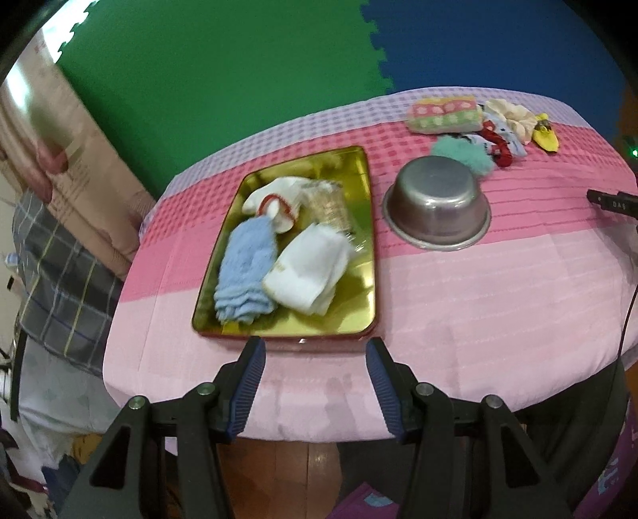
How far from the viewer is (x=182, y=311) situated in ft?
0.988

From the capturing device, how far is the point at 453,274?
0.207 metres

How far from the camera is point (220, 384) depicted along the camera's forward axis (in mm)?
77

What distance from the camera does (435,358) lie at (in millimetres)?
180

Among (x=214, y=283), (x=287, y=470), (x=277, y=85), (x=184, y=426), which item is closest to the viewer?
(x=184, y=426)

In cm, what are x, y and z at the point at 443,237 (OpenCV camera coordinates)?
(12.5, -3.6, 21.5)

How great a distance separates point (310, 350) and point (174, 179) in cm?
65.1

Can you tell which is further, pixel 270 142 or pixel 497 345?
pixel 270 142

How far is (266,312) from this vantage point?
233 mm

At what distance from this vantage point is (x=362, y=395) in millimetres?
183

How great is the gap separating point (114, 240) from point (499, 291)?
2.640 ft

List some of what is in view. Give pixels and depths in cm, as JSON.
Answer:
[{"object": "pink-green towel", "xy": [443, 112], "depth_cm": 27.3}, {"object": "gold tray", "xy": [361, 248], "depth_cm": 24.8}, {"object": "folded white cloth", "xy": [307, 272], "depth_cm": 21.0}, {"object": "blue fluffy cloth", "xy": [245, 276], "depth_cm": 24.2}, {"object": "upturned metal bowl", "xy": [437, 204], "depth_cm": 20.3}]

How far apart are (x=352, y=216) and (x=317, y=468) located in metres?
0.728

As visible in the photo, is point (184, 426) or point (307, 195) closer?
point (184, 426)

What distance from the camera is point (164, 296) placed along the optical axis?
0.332m

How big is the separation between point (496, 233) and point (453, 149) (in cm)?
11.9

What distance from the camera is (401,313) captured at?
0.684 ft

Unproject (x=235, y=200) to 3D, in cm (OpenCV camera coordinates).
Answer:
(-10.7, -9.8, 30.4)
